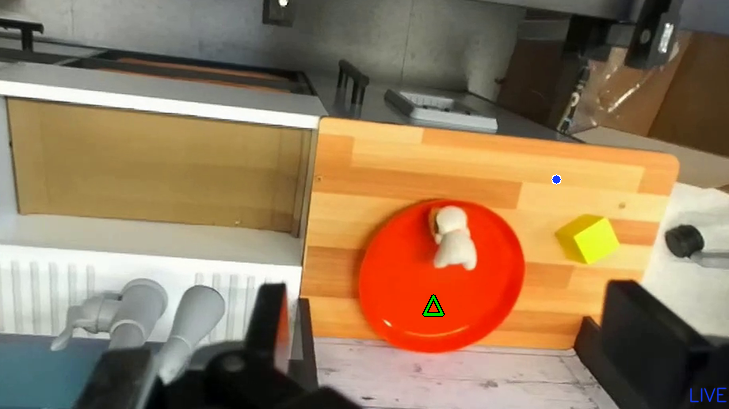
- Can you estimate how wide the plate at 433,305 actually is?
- roughly 18.5 cm
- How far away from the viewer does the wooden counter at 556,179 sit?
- roughly 65.0 cm
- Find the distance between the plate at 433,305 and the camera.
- roughly 65.5 cm
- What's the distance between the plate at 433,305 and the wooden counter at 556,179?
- roughly 19.6 cm
